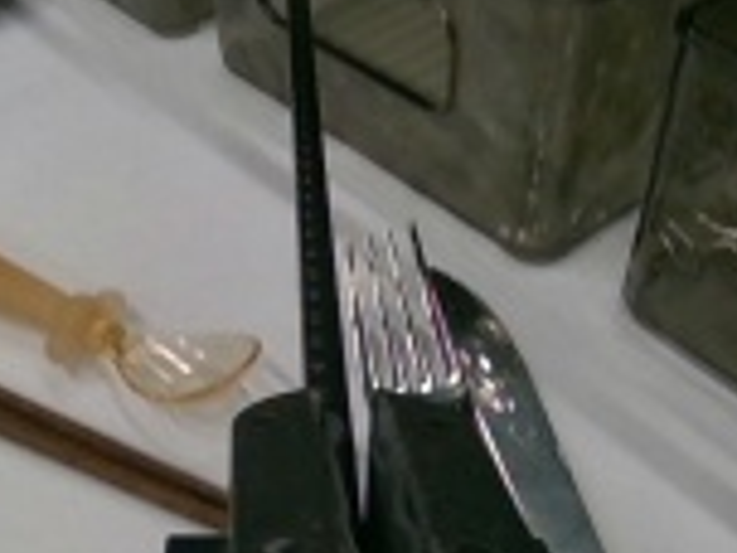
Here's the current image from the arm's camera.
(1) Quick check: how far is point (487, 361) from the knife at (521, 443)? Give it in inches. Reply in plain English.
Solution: The direct distance between point (487, 361) and the knife at (521, 443) works out to 1.0 in.
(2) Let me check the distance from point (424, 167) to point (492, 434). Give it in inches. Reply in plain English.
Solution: The Euclidean distance from point (424, 167) to point (492, 434) measures 3.6 in.
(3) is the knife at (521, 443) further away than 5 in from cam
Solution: yes
